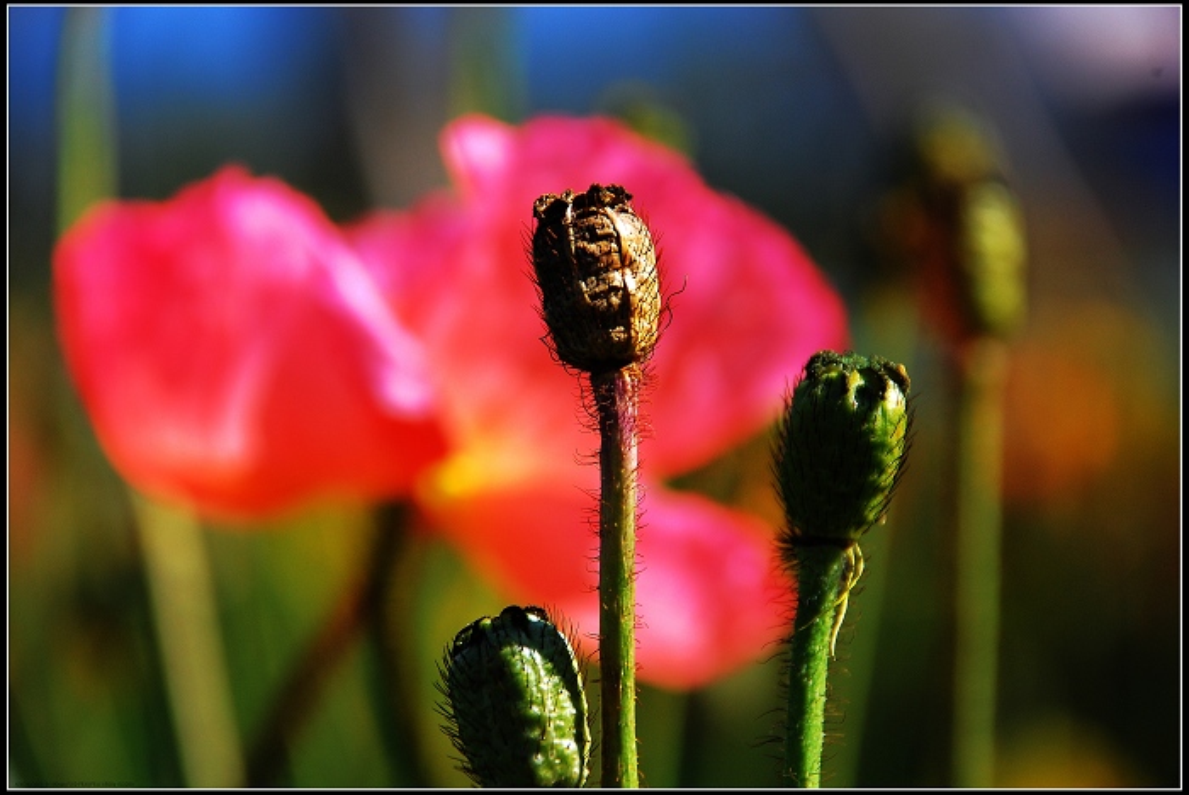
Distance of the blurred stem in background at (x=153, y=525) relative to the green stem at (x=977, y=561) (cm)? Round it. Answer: 9 cm
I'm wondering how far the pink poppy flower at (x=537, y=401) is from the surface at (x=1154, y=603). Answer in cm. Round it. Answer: 13 cm
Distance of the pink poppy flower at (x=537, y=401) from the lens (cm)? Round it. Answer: 18 cm
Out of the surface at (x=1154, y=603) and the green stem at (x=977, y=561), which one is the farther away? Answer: the surface at (x=1154, y=603)
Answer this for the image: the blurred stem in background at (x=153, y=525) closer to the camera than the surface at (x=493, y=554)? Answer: no
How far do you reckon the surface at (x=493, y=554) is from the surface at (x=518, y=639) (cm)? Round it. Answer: 7 cm
